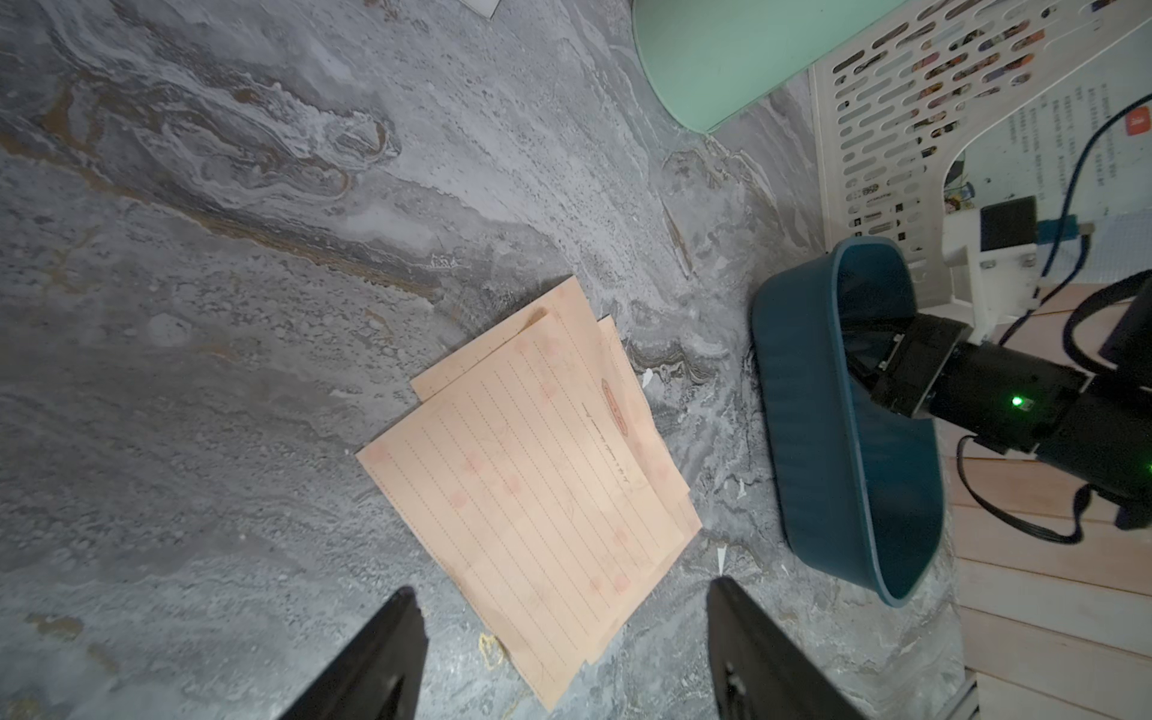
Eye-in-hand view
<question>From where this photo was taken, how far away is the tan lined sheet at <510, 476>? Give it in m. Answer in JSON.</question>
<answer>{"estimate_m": 0.189}</answer>
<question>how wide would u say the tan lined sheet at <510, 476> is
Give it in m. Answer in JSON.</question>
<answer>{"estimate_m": 0.108}</answer>
